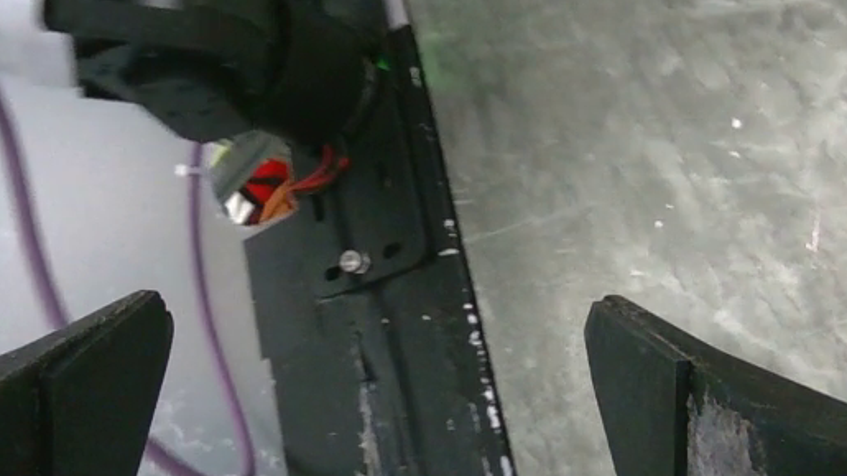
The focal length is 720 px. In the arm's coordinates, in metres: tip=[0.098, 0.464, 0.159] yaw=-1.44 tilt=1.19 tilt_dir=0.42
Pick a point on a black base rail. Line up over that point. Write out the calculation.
Black base rail: at (387, 373)
Spot straight below the gripper: (616, 342)
Error right in the image ≈ -0.104 m
Error up in the image ≈ -0.010 m
Image right, in the arm's axes = (cos(yaw), sin(yaw)) = (cos(-1.44), sin(-1.44)) = (0.130, -0.991)
Image up, in the arm's axes = (-sin(yaw), cos(yaw)) = (0.991, 0.130)
Move = error right × image right + error up × image up = -0.104 × (0.130, -0.991) + (-0.010) × (0.991, 0.130) = (-0.023, 0.102) m
Target = tip + move = (0.098, 0.464) + (-0.023, 0.102) = (0.075, 0.566) m
Length of the move = √((-0.023)² + 0.102²) = 0.105 m
Lined up already (within 0.02 m)? 0.105 ≥ 0.02, so no
